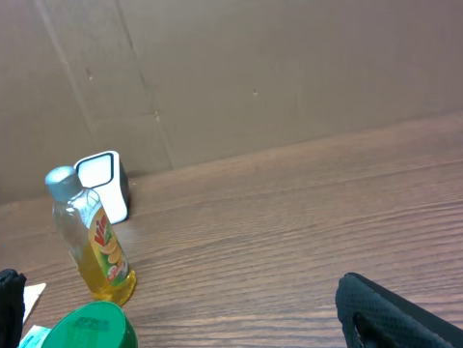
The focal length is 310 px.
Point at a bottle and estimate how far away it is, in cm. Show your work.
Position in the image: (85, 228)
Edges: (66, 247), (110, 226)
Size in the image = √((110 - 66)² + (247 - 226)²) = 49 px
True size ≈ 4.9 cm
Distance = focal length × true size / size in the image = 310 × 4.9 / 49 = 31.0 cm
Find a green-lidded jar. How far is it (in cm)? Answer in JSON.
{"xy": [95, 328], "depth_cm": 22.6}
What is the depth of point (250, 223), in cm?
42.2
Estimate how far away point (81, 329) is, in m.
0.229
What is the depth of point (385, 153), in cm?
48.6
